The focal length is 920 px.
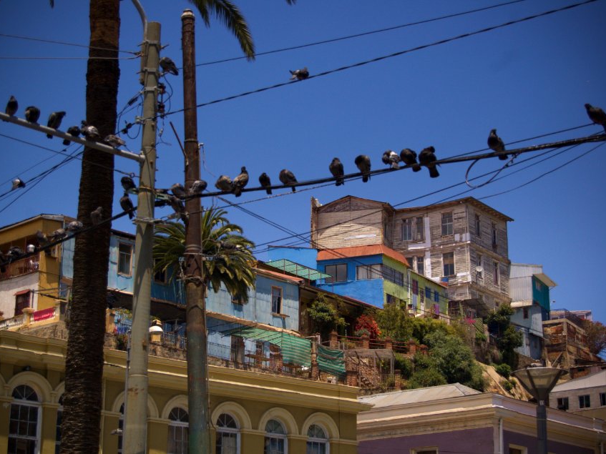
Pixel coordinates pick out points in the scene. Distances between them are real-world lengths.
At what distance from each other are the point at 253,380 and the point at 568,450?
41.5ft

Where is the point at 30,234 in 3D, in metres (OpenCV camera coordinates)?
(-11.30, 0.30, 38.00)

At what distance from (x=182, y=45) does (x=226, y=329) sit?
88.6 ft

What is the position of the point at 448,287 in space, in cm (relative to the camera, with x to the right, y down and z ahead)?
(1109, 457, 7007)

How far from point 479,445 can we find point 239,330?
644 inches

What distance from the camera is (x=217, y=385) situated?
24648 mm

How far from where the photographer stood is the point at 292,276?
176 feet

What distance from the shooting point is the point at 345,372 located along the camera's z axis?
4121 cm

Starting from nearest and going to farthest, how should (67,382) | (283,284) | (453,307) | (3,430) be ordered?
(67,382) → (3,430) → (283,284) → (453,307)

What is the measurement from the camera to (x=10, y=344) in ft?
69.2

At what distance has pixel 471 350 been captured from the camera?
188 ft

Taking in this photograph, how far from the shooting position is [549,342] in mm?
75482

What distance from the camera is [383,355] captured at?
5012 cm

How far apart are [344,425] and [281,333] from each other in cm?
1523

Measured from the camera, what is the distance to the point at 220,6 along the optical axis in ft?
65.4

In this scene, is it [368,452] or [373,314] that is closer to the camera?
[368,452]

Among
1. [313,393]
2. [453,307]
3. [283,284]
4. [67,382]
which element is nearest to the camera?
[67,382]

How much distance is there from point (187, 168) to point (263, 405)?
11.6m

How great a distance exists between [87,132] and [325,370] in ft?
81.7

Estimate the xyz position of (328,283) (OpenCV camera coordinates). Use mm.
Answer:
(1718, 3771, 61398)

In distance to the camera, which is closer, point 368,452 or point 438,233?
point 368,452

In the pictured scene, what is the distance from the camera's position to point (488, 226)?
2910 inches

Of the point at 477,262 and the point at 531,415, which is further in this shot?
the point at 477,262
